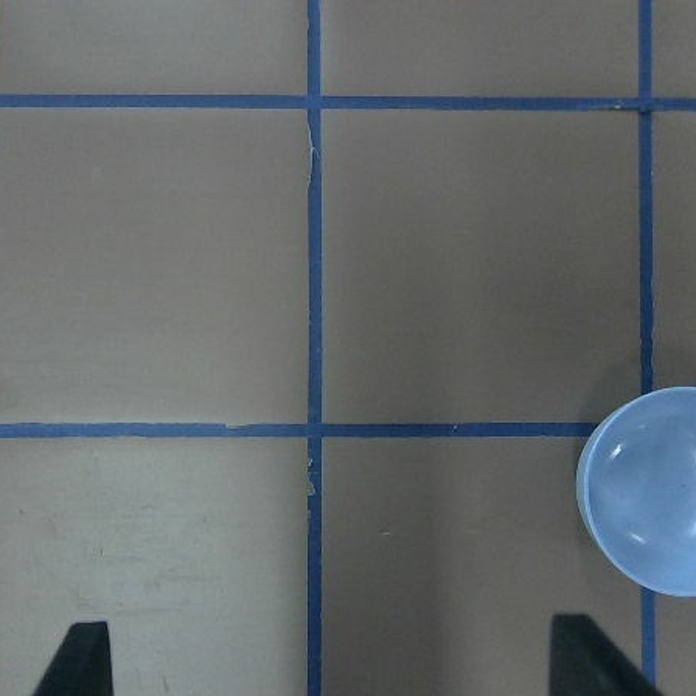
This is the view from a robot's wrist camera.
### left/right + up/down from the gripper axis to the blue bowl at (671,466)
It's 272 mm right and 48 mm down.

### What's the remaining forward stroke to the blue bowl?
The blue bowl is 354 mm ahead.

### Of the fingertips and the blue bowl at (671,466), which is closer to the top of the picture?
The blue bowl at (671,466) is nearer the top of the picture than the fingertips.

